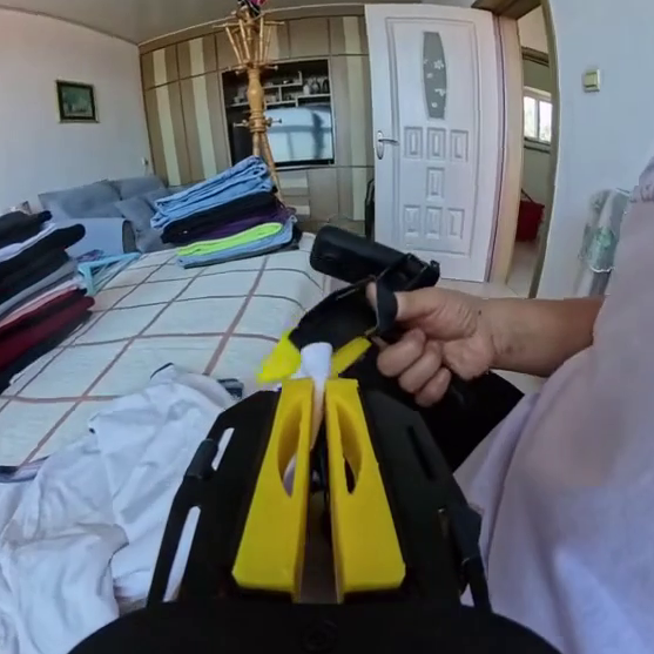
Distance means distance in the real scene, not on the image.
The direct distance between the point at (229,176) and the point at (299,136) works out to 381.3 cm.
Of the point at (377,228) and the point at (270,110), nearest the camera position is the point at (377,228).
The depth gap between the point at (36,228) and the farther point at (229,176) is 51.6 cm.
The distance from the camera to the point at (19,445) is 39.0 cm.
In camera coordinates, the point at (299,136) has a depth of 433.0 cm.
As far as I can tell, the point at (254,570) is 5.5 cm from the camera.
